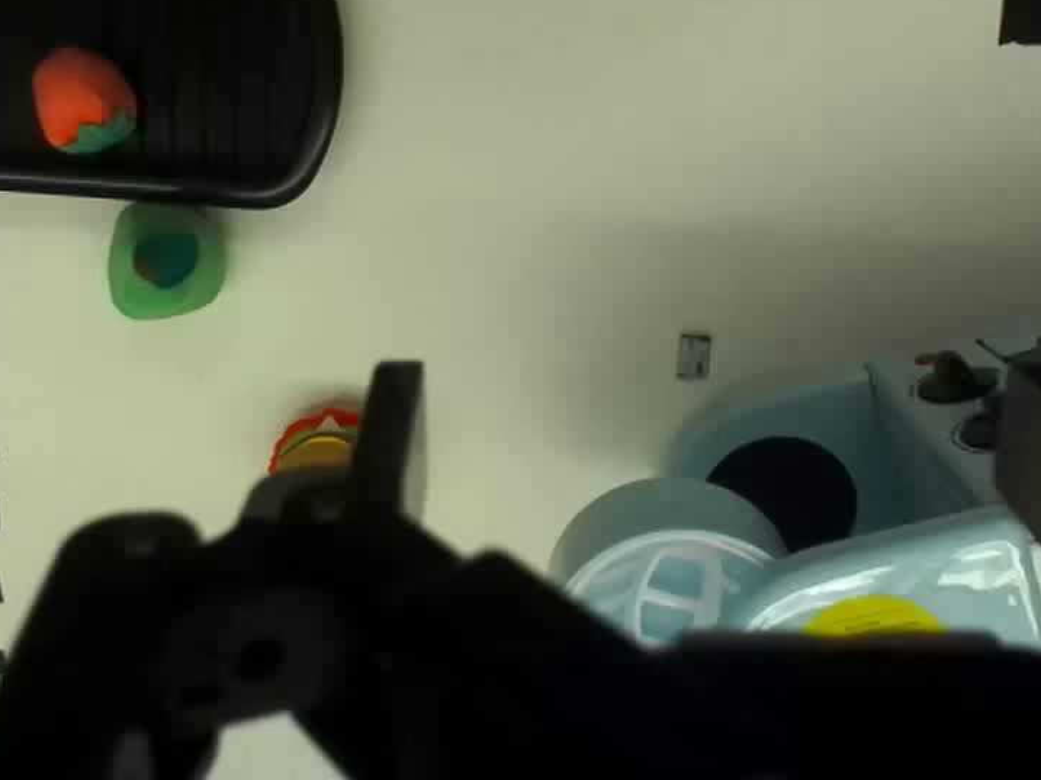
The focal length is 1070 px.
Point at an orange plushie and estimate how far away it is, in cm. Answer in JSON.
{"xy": [80, 87], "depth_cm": 54.3}
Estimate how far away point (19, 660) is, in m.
0.091
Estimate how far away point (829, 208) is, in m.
0.585
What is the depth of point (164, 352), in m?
0.624
